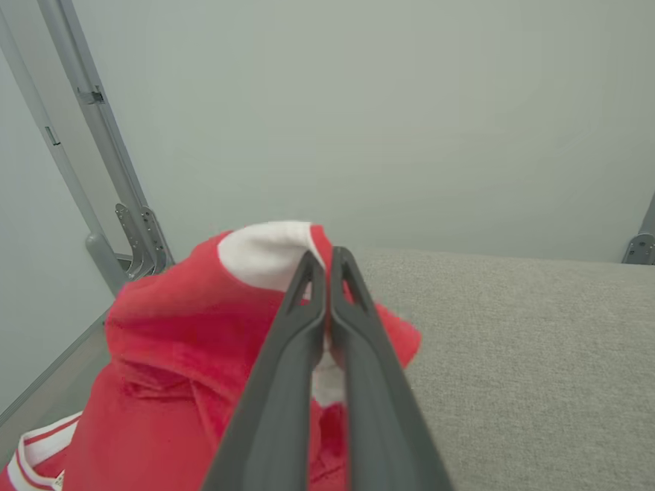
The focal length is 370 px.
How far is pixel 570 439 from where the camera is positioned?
0.208 meters

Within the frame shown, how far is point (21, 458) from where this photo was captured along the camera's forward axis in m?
0.214

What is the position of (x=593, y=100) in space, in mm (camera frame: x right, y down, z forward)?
(366, -200, 493)

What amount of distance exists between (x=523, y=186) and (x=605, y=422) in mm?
441

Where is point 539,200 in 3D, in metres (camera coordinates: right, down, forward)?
(0.340, -0.072, 0.585)

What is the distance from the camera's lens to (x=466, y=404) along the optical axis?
0.234 metres

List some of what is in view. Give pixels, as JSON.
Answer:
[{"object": "garment", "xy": [175, 371]}]

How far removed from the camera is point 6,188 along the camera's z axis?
57.8 cm

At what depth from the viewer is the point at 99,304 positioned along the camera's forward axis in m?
0.782

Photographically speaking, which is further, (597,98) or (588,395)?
(597,98)

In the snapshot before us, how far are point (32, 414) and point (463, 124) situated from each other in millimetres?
905

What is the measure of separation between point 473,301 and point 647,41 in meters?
0.431

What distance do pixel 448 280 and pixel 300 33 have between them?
0.431 meters

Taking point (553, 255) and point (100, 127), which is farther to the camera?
point (100, 127)

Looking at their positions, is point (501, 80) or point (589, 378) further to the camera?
point (501, 80)

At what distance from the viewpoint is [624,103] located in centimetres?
48.5

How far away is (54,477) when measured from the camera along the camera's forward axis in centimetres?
20.1

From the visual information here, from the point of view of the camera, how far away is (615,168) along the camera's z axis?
0.532 meters
